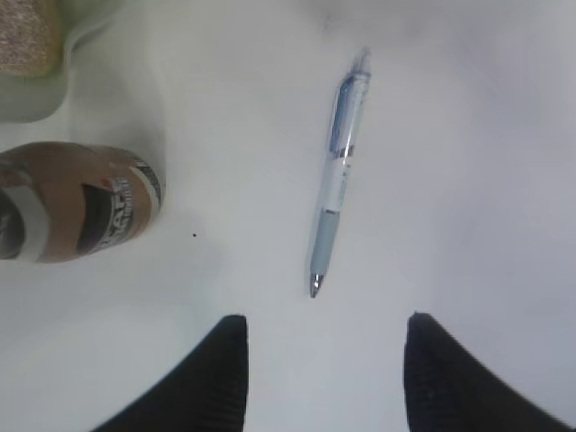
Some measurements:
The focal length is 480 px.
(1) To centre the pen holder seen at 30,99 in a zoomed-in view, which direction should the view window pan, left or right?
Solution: left
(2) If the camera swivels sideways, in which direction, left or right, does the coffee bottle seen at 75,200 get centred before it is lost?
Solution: left
